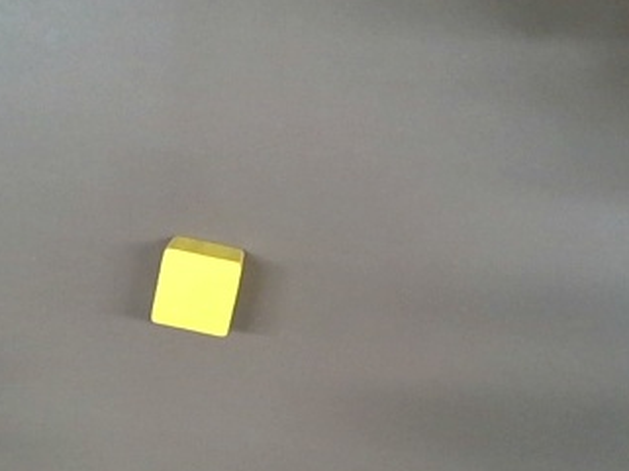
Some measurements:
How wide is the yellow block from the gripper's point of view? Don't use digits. fifty-three millimetres
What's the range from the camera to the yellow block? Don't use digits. four hundred seventy-six millimetres
